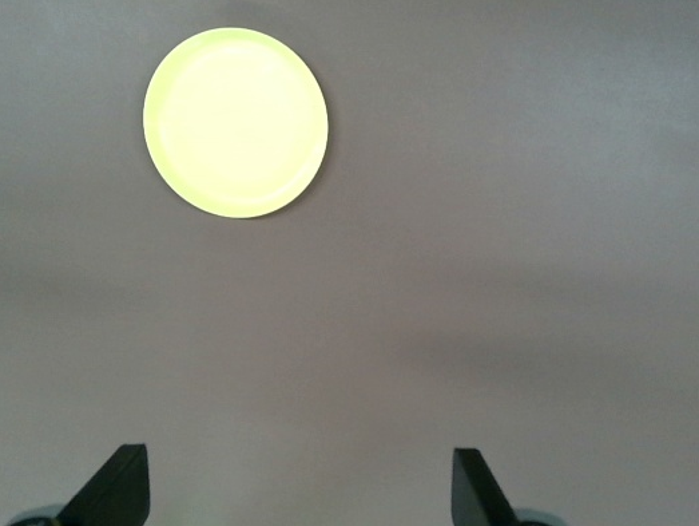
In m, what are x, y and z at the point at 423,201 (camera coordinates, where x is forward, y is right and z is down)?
(0.565, 0.079, -0.067)

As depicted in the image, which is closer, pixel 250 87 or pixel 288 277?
pixel 250 87

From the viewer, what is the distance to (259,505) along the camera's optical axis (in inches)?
25.78

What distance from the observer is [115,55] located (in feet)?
1.698

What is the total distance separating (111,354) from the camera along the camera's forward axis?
596mm

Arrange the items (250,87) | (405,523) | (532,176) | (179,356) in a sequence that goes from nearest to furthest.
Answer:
(250,87), (532,176), (179,356), (405,523)

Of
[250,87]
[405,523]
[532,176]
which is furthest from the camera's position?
[405,523]

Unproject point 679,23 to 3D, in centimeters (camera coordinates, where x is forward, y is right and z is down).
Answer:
(53.0, 33.4, -24.3)

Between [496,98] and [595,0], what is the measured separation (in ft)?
0.433

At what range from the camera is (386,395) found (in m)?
0.622

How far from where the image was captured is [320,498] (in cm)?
65.5

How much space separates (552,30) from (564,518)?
1.954 ft

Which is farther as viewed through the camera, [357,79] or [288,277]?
[288,277]

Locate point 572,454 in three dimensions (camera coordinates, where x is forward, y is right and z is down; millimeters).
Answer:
(651, 282, 242)

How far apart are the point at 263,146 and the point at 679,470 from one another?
65.6 cm

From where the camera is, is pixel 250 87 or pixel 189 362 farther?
pixel 189 362

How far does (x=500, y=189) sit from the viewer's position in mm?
565

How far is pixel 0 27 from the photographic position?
0.507 metres

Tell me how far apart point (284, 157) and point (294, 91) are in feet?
0.219

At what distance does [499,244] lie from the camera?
58.0cm

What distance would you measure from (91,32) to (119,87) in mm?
57

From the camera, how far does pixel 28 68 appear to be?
0.517 m

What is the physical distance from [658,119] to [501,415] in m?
0.376
